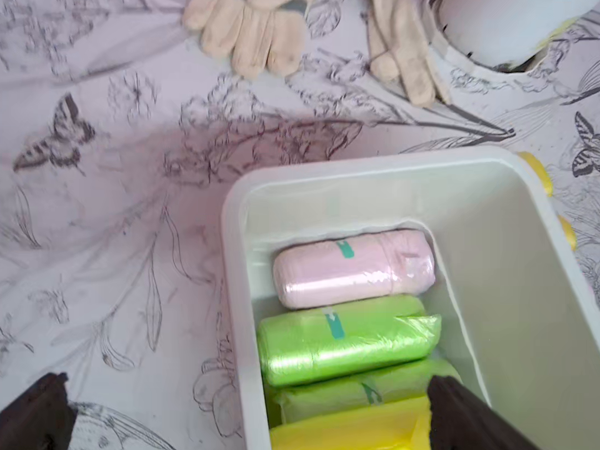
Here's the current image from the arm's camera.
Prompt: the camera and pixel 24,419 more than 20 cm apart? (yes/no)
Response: no

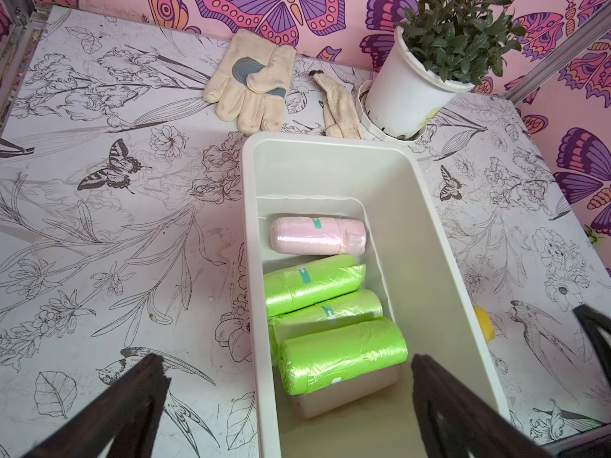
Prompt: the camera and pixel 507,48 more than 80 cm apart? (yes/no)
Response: no

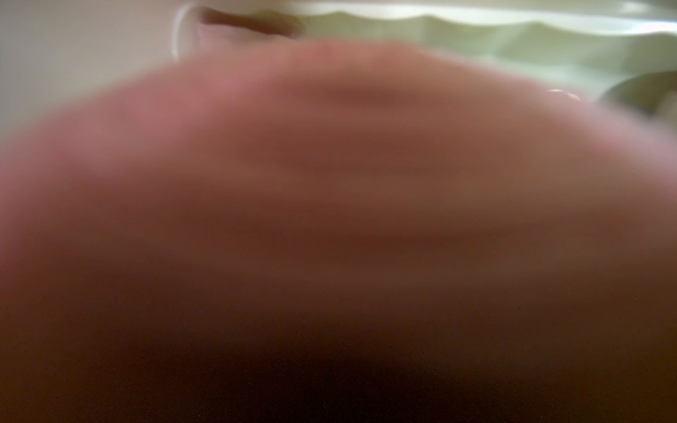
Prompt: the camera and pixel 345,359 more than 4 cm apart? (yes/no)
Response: yes

